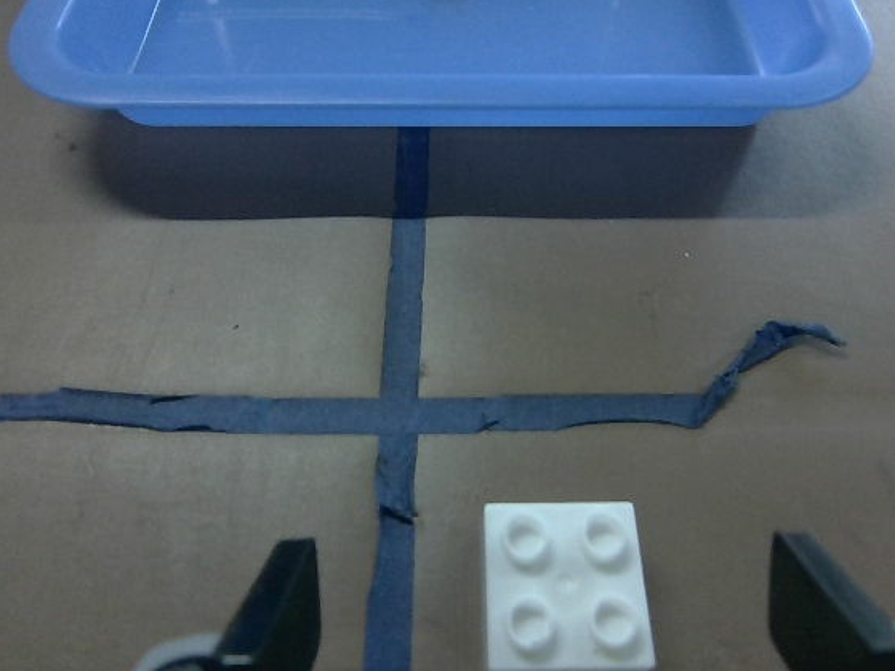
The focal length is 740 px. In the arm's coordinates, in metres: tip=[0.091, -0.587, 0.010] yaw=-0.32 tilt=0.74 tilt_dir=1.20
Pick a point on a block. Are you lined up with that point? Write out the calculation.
Block: at (565, 586)
Where the gripper would land if it went straight down: (541, 559)
Error right in the picture ~ 0.004 m
Error up in the picture ~ -0.007 m
Picture right, in the arm's axes = (cos(yaw), sin(yaw)) = (cos(-0.32), sin(-0.32)) = (0.949, -0.315)
Picture up, in the arm's axes = (-sin(yaw), cos(yaw)) = (0.315, 0.949)
Move = error right * picture right + error up * picture up = 0.004 * (0.949, -0.315) + (-0.007) * (0.315, 0.949) = (0.002, -0.008) m
Goal = tip + move = (0.091, -0.587) + (0.002, -0.008) = (0.093, -0.595) m
Length of the move = sqrt(0.002**2 + (-0.008)**2) = 0.008 m
Lined up (within 0.02 m)? 0.008 < 0.02, so yes
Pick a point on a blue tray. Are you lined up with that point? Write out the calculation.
Blue tray: at (173, 13)
Where the gripper would land if it went straight down: (541, 559)
Error right in the picture ~ -0.127 m
Error up in the picture ~ 0.205 m
Picture right, in the arm's axes = (cos(yaw), sin(yaw)) = (cos(-0.32), sin(-0.32)) = (0.949, -0.315)
Picture up, in the arm's axes = (-sin(yaw), cos(yaw)) = (0.315, 0.949)
Move = error right * picture right + error up * picture up = -0.127 * (0.949, -0.315) + 0.205 * (0.315, 0.949) = (-0.056, 0.235) m
Goal = tip + move = (0.091, -0.587) + (-0.056, 0.235) = (0.035, -0.352) m
Length of the move = sqrt((-0.056)**2 + 0.235**2) = 0.242 m
Lined up (within 0.02 m)? 0.242 >= 0.02, so no
